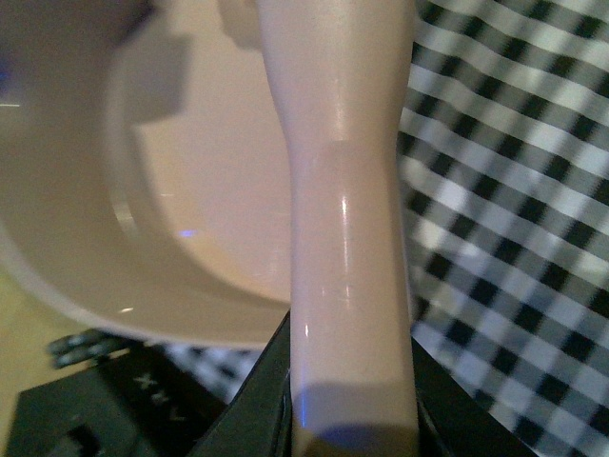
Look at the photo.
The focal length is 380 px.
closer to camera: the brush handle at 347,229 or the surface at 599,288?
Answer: brush handle at 347,229
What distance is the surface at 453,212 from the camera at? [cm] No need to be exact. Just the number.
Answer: 18
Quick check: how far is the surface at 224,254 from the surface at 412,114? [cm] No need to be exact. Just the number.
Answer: 12
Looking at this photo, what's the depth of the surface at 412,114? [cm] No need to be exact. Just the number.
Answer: 19
